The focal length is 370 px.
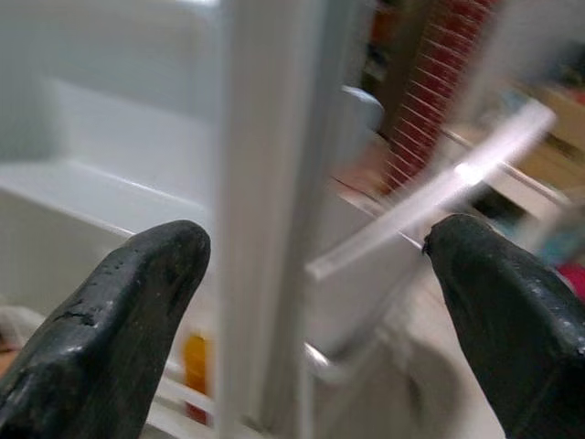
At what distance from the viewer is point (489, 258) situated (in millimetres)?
74

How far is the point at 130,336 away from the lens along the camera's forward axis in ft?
0.204

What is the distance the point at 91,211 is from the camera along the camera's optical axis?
35.6cm

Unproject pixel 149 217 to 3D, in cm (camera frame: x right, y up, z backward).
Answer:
(-13.9, -0.2, -35.4)

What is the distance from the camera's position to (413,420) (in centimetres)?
82.3

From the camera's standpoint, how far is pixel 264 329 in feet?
1.218

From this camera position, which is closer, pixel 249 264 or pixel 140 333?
pixel 140 333

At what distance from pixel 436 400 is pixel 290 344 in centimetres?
61.8

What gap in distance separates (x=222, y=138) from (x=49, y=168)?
277 millimetres

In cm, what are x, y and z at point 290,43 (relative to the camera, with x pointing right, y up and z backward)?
(-0.2, 9.9, -20.9)

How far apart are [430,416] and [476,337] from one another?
0.908m

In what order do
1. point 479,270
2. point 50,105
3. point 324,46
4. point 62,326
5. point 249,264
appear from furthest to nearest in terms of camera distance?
point 50,105 → point 249,264 → point 324,46 → point 479,270 → point 62,326

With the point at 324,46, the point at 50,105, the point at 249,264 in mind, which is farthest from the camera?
the point at 50,105

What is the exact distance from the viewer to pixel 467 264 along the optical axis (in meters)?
0.082

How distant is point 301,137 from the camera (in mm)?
252

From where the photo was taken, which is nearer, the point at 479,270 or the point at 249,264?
the point at 479,270

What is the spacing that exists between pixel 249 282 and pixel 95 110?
0.235 meters

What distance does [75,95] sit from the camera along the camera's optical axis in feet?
1.198

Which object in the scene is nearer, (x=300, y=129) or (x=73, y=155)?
(x=300, y=129)

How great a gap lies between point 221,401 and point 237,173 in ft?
0.960

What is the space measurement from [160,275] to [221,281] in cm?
22.2

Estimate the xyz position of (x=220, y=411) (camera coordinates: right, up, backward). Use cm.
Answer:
(-8.4, -22.8, -42.4)

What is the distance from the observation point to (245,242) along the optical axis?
281mm
